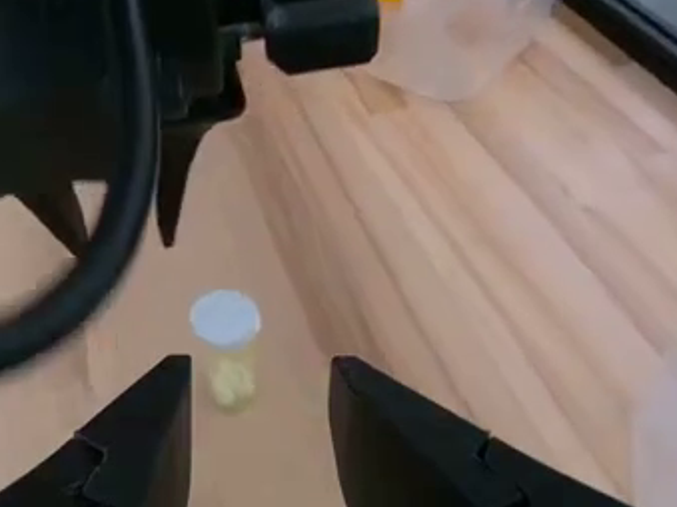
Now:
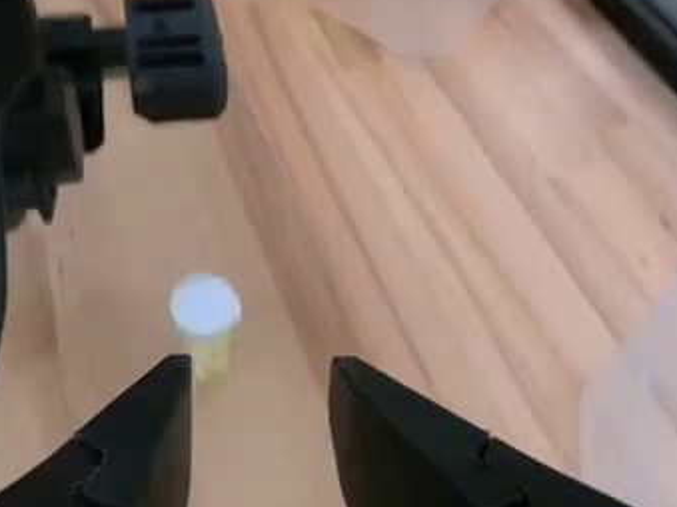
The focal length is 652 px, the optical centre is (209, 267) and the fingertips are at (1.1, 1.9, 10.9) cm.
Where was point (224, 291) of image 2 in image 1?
[244, 306]
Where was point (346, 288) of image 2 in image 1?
[371, 308]
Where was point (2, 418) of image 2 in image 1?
[33, 438]
